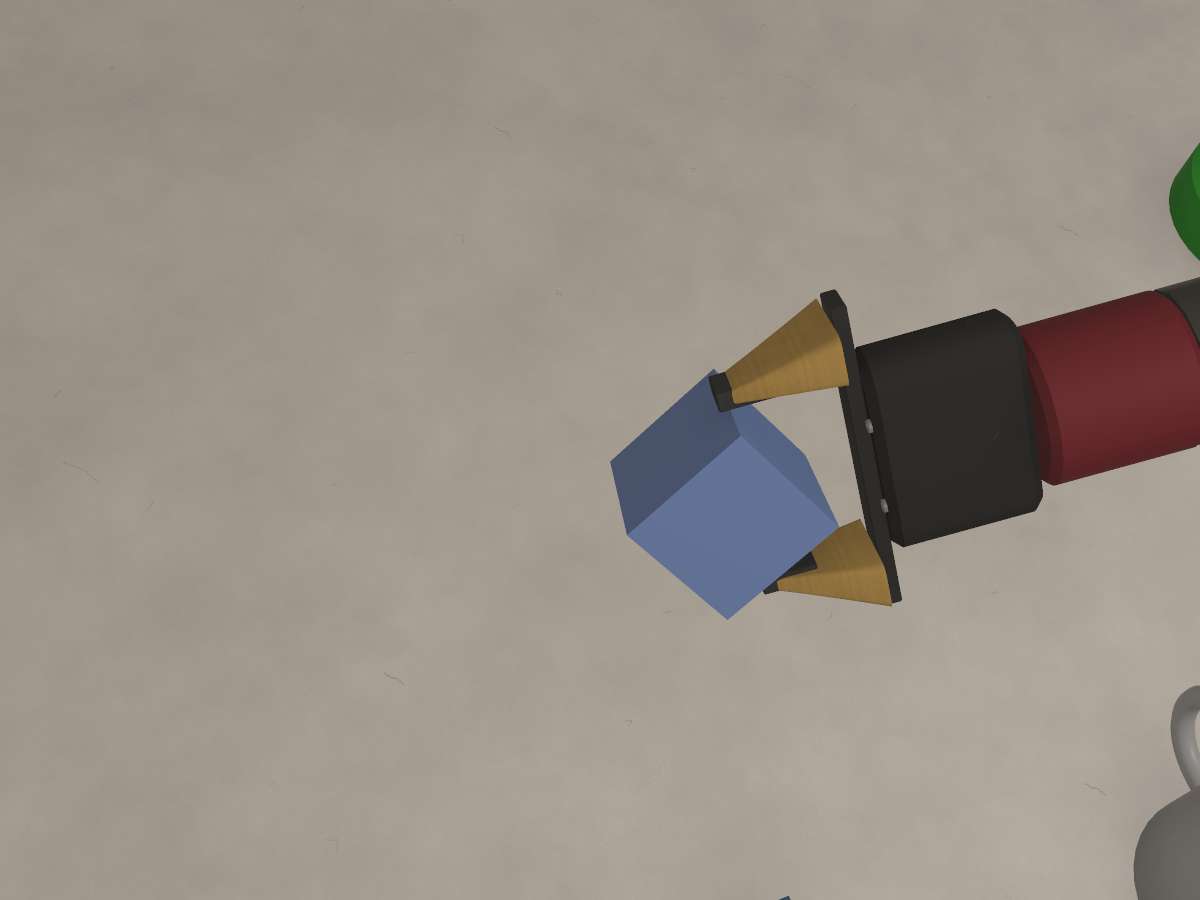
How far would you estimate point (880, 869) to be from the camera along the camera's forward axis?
62.6 cm

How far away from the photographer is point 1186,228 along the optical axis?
80.3 cm

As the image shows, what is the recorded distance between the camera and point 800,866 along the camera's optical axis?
2.042 feet

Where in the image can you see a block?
[720,499]

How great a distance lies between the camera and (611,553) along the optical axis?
0.681m

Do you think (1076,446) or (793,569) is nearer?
(1076,446)

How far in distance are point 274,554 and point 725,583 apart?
231mm

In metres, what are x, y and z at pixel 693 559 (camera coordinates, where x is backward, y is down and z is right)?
(-0.523, 0.038, 0.033)

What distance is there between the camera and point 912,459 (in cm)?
52.7

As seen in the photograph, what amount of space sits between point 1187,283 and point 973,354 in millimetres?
88

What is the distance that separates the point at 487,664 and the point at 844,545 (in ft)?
0.577

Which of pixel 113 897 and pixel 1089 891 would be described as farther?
pixel 1089 891

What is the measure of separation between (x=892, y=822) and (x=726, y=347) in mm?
244

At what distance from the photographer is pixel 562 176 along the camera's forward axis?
784 mm

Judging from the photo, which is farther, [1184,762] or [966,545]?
[966,545]

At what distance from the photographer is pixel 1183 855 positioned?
597 mm

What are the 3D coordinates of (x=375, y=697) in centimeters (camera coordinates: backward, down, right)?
(-63.5, 10.6, -9.6)

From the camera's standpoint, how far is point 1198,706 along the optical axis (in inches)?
24.66
